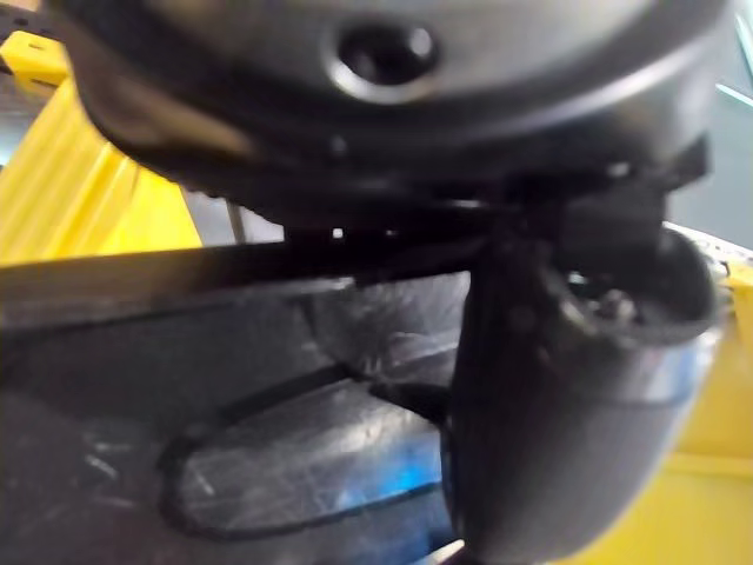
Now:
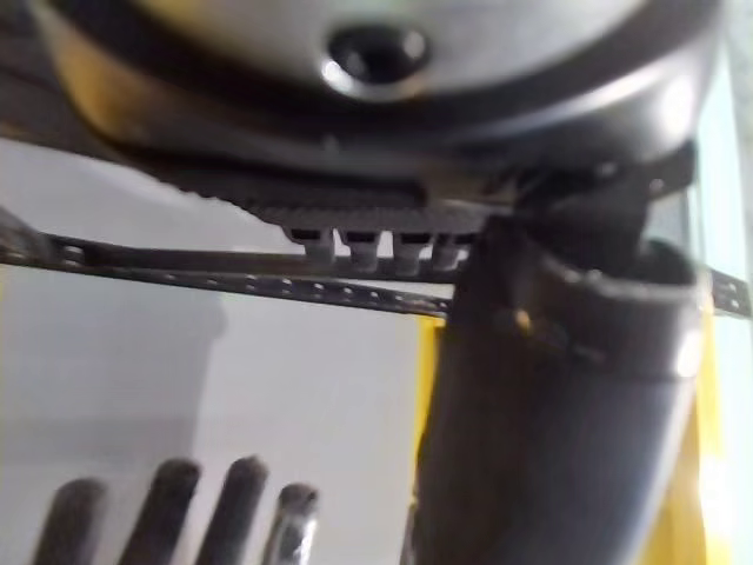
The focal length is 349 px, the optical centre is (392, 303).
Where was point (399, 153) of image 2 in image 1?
moved
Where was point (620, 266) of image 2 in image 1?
on the gripper
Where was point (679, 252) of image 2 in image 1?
on the gripper
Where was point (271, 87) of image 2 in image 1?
on the gripper
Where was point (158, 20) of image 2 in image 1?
on the gripper
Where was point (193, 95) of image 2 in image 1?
on the gripper
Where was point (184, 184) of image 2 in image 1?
on the gripper
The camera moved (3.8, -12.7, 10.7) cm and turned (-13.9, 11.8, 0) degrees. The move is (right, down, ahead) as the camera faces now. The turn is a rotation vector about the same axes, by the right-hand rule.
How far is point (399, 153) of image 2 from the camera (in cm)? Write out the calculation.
Match in image 1: it moved, so can't triangulate
Depth by eye ≈ 4.9 cm
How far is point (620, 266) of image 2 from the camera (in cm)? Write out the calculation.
Match in image 1: it moves with the camera, so can't triangulate
Depth by eye ≈ 4.7 cm
